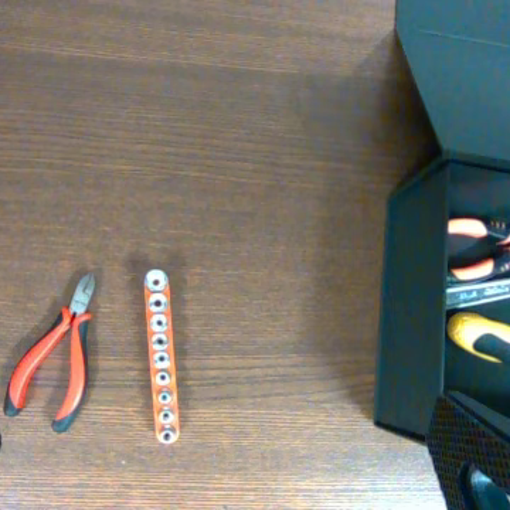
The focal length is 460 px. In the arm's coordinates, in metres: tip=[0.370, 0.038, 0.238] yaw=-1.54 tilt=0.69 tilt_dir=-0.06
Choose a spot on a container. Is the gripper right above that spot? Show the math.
Container: pixel (407, 312)
Spot straight below the gripper: (190, 380)
Error right in the image ≈ 0.151 m
Error up in the image ≈ 0.048 m
Image right, in the arm's axes = (cos(yaw), sin(yaw)) = (cos(-1.54), sin(-1.54)) = (0.031, -1.000)
Image up, in the arm's axes = (-sin(yaw), cos(yaw)) = (1.000, 0.031)
Move = error right × image right + error up × image up = 0.151 × (0.031, -1.000) + 0.048 × (1.000, 0.031) = (0.053, -0.150) m
New position = tip + move = (0.370, 0.038) + (0.053, -0.150) = (0.423, -0.112) m
Length of the move = √(0.053² + (-0.150)²) = 0.159 m
Lined up (within 0.02 m)? 0.159 ≥ 0.02, so no
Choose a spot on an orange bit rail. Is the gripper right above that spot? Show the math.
Orange bit rail: pixel (162, 359)
Spot straight below the gripper: (190, 380)
Error right in the image ≈ -0.021 m
Error up in the image ≈ 0.016 m
Image right, in the arm's axes = (cos(yaw), sin(yaw)) = (cos(-1.54), sin(-1.54)) = (0.031, -1.000)
Image up, in the arm's axes = (-sin(yaw), cos(yaw)) = (1.000, 0.031)
Move = error right × image right + error up × image up = -0.021 × (0.031, -1.000) + 0.016 × (1.000, 0.031) = (0.015, 0.021) m
New position = tip + move = (0.370, 0.038) + (0.015, 0.021) = (0.385, 0.059) m
Length of the move = √(0.015² + 0.021²) = 0.026 m
Lined up (within 0.02 m)? 0.026 ≥ 0.02, so no
